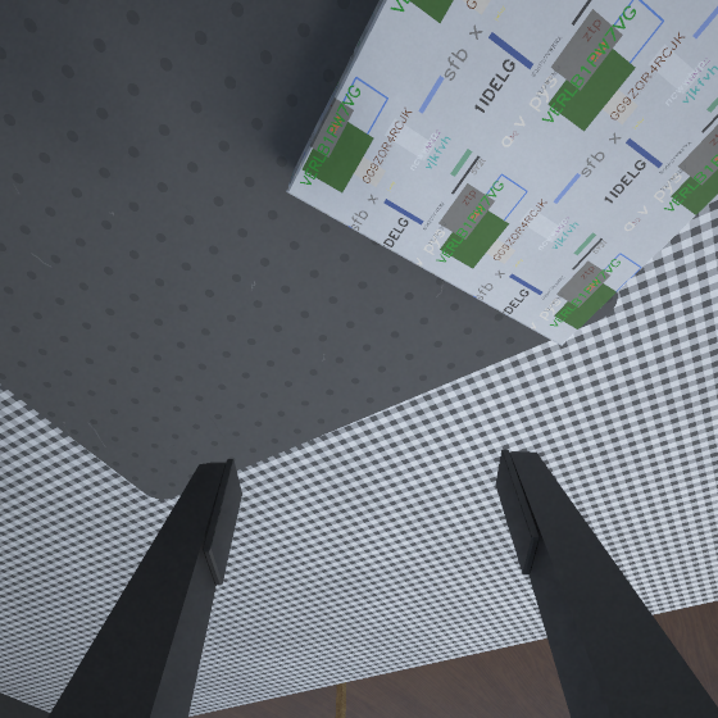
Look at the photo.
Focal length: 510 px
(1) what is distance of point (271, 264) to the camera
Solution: The depth at point (271, 264) is 23.1 centimeters.
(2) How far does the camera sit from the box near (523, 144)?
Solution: The box near (523, 144) has a depth from the camera of 17.5 centimeters.
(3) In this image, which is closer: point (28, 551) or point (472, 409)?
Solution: Of the two, point (28, 551) and point (472, 409), the one nearest the camera is point (472, 409).
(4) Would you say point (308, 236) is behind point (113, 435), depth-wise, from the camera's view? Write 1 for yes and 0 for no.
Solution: 0
